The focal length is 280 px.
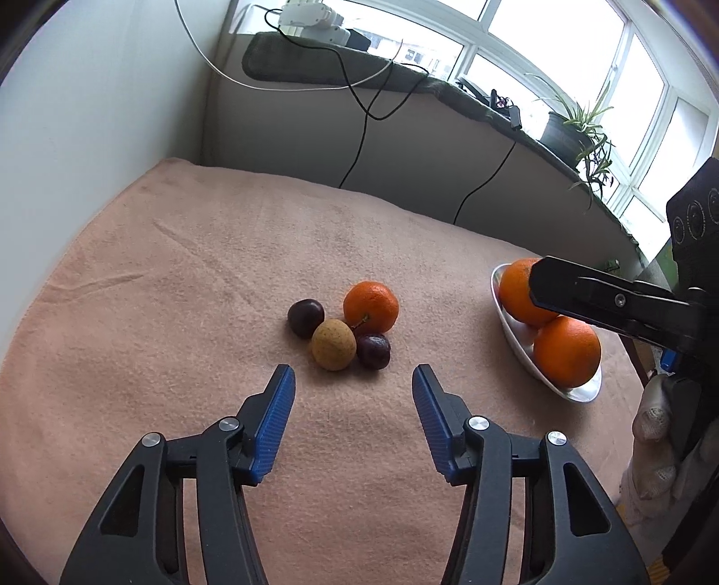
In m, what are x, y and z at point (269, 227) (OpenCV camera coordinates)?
(-0.076, -0.065, 0.234)

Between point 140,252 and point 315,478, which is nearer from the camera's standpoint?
point 315,478

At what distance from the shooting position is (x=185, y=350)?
13.6cm

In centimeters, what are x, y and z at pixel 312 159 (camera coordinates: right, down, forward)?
(-6.9, -23.2, 41.2)

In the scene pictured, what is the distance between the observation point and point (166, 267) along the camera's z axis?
0.548 feet

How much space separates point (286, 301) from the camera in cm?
18.7

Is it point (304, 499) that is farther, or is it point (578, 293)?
point (304, 499)

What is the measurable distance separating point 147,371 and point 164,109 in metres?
0.304

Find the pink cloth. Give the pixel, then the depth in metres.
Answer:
(188, 279), 0.169 metres

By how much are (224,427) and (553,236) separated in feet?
2.544

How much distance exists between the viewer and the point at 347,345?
0.157 meters

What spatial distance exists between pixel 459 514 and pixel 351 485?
0.223ft

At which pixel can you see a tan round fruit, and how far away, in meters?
(334, 344), 0.154 meters

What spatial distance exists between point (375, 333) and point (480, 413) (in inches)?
3.77

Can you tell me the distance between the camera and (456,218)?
0.510 metres

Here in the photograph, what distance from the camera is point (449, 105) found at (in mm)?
356

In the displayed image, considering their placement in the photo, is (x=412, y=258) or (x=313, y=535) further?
(x=412, y=258)

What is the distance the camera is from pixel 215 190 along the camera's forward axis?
24.8 centimetres

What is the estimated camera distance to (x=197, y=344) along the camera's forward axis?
14.2 cm
